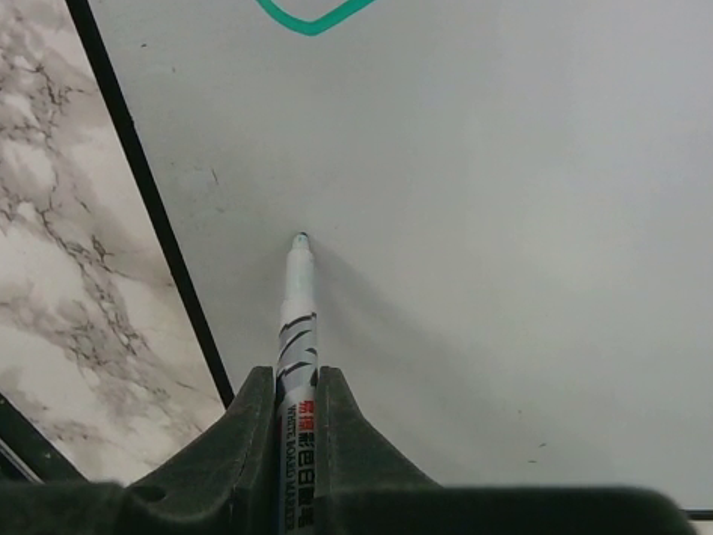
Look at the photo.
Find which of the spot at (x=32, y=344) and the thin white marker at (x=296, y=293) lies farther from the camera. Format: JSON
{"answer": "spot at (x=32, y=344)"}
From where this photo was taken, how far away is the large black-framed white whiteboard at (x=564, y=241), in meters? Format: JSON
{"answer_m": 0.179}
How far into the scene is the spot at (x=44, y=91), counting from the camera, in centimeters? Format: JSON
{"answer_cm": 34.1}
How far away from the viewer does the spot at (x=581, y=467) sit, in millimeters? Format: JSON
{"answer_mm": 229}
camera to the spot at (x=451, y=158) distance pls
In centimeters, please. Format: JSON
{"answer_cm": 16.9}
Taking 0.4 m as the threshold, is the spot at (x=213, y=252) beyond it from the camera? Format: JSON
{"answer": false}
